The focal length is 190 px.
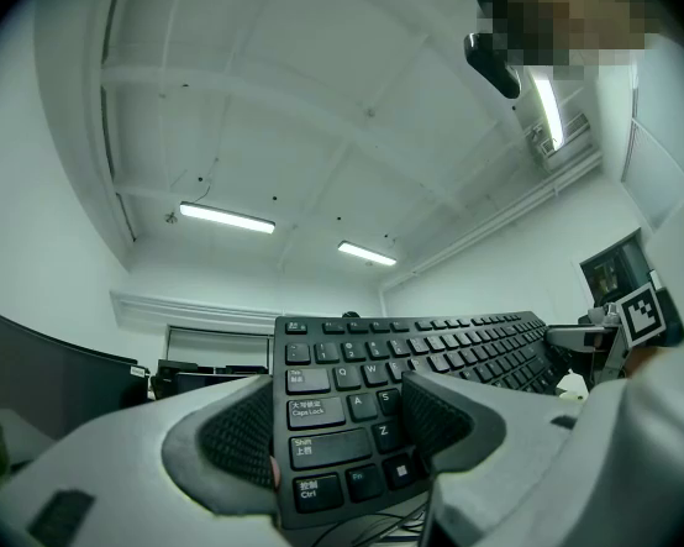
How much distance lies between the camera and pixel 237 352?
2924 millimetres

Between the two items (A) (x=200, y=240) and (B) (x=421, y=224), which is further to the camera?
(B) (x=421, y=224)

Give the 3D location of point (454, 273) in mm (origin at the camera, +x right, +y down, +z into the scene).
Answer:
(2168, -20, 3289)

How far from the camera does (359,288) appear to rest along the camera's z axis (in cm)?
443.8

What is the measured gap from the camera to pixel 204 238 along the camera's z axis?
288.5cm

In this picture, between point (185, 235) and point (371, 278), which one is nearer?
point (185, 235)

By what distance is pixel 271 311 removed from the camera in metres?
3.133

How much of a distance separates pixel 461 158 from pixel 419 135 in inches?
31.39

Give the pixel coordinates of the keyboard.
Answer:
(433, 353)

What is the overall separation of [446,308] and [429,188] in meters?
2.194

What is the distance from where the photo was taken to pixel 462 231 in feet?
10.418

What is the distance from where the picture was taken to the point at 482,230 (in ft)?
8.832

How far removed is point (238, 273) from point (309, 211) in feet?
5.583

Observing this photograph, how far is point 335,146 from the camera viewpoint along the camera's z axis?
2.076 m

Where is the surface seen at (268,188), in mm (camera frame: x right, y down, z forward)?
(-1035, -1224, 2444)

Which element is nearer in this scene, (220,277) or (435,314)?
(220,277)

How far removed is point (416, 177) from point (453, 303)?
2.318 meters

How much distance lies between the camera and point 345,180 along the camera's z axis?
2530 mm
